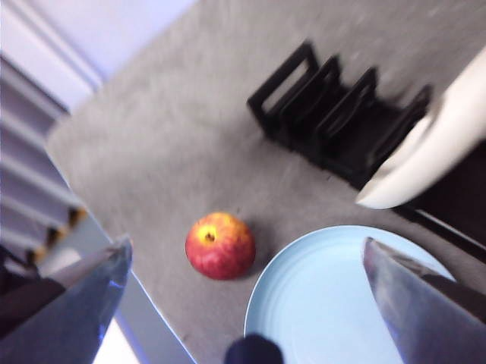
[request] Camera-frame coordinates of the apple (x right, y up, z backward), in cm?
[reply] (-3.0, -6.5, -36.0)
